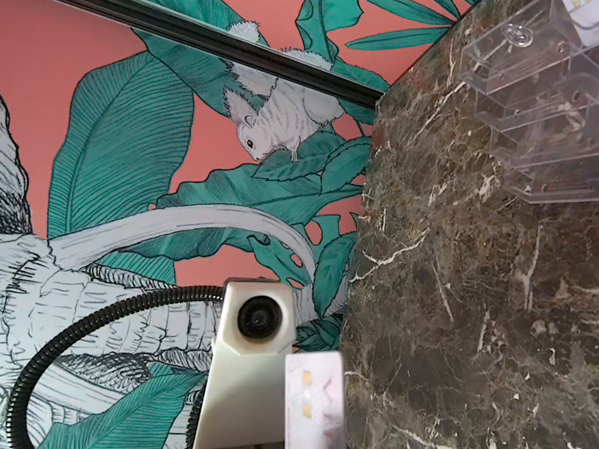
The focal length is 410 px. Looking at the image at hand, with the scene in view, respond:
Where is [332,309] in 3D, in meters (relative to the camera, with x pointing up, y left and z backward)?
(-0.164, -0.072, -0.828)

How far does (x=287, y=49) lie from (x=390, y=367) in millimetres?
577

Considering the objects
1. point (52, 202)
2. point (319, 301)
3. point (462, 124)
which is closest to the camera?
point (462, 124)

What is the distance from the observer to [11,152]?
0.736 metres

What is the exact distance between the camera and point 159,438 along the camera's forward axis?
73.8cm

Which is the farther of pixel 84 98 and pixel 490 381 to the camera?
pixel 84 98

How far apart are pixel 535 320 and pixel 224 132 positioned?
2.111 feet

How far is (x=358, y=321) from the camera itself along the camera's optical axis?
27.72 inches

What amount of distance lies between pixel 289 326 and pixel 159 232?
61.3 cm

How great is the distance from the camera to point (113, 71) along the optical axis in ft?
2.575

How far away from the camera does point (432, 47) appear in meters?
0.682

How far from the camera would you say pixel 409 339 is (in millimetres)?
519

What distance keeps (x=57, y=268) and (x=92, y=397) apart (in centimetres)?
20.7

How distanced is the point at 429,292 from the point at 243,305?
1.150 feet

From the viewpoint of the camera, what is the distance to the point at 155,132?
788 millimetres

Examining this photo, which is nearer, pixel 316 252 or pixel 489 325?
pixel 489 325

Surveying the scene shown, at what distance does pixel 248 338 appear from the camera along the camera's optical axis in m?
0.205

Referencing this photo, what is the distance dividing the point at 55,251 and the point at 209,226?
239mm

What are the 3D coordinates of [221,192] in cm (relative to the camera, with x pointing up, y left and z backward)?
(5.1, 13.8, -80.1)

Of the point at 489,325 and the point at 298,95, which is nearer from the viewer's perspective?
the point at 489,325

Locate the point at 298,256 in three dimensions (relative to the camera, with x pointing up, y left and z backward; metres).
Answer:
(-0.062, -0.004, -0.823)

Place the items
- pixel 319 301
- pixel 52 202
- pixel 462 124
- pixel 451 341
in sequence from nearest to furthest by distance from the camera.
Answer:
1. pixel 451 341
2. pixel 462 124
3. pixel 52 202
4. pixel 319 301

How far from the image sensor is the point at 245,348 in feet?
0.663
